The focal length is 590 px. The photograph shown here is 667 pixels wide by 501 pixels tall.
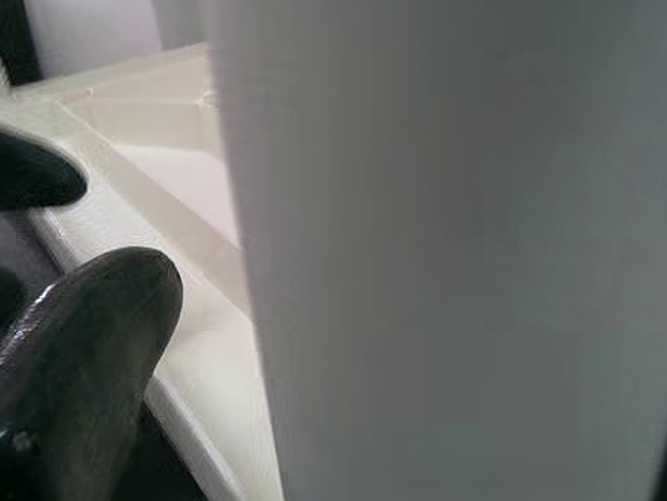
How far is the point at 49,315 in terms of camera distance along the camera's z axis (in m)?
0.070

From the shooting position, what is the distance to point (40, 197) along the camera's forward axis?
19.1cm

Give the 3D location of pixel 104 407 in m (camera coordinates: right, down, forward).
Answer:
(-0.026, 0.018, 0.067)

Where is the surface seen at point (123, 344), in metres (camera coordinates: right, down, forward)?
(-0.026, 0.012, 0.074)

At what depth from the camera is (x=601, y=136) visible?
0.056 meters

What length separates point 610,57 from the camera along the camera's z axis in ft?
0.174

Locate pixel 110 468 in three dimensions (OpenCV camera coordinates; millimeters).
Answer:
(-26, 25, 69)

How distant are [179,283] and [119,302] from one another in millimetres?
25

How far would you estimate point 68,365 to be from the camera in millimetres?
64

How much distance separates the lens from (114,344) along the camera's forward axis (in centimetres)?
7.2

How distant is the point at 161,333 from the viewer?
0.286ft

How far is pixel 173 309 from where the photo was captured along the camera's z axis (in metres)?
0.095

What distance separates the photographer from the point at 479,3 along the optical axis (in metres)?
0.049
